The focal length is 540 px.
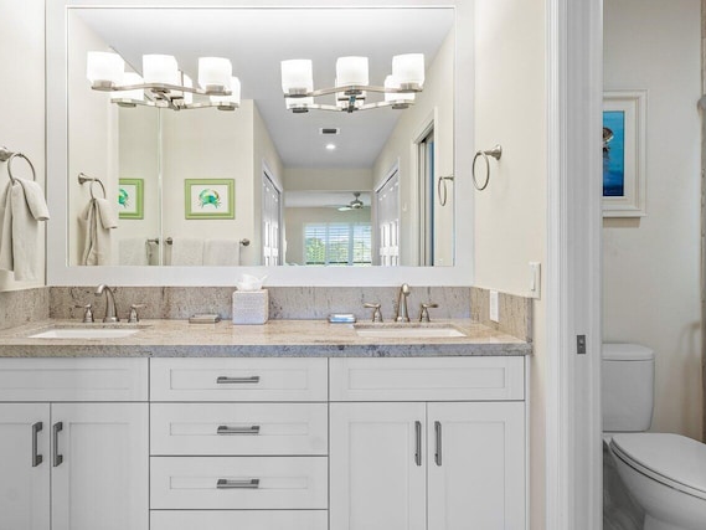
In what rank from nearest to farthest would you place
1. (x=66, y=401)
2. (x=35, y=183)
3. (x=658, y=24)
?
(x=66, y=401) → (x=35, y=183) → (x=658, y=24)

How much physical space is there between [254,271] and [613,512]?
6.04ft

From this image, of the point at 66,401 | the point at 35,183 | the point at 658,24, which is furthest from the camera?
the point at 658,24

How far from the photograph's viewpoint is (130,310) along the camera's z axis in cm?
227

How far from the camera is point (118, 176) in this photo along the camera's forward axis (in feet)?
7.67

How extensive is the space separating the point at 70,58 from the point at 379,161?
1.42 m

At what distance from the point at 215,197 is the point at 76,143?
0.66 meters

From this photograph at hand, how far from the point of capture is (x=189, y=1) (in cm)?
232

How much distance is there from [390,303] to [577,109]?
112 centimetres

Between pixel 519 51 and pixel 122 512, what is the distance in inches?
78.0

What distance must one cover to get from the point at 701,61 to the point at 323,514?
2.50 metres

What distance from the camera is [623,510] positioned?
231cm

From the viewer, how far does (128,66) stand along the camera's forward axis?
229cm

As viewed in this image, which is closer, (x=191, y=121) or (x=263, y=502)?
(x=263, y=502)

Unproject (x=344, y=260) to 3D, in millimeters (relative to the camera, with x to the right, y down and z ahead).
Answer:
(-39, -22, 2379)

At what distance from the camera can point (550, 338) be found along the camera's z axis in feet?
5.23

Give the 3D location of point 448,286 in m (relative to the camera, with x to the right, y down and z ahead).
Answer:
(0.42, 0.09, 2.36)

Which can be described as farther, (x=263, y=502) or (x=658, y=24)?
(x=658, y=24)

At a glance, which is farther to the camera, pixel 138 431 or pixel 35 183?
pixel 35 183

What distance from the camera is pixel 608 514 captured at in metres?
2.29

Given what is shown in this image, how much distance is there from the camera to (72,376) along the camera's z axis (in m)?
1.70

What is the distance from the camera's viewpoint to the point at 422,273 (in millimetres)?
2368

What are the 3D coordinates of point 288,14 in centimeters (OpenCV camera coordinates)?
(-28, -110, 235)
